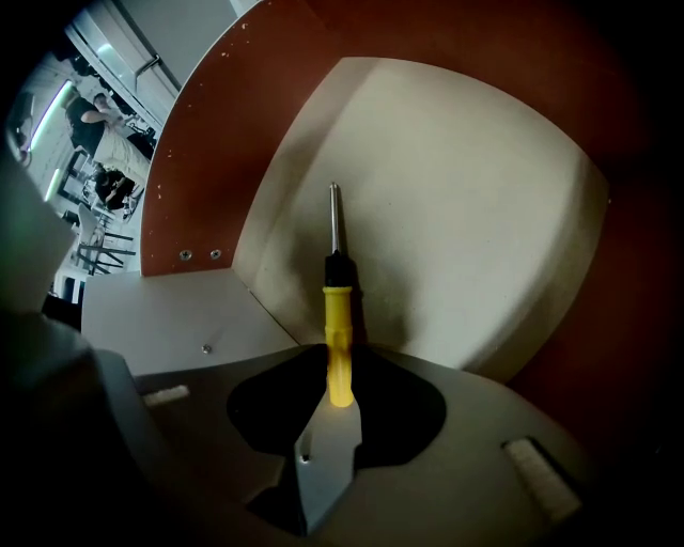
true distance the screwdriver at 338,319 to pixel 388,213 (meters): 0.080
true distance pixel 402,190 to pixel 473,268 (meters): 0.071
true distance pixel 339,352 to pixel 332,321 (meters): 0.023
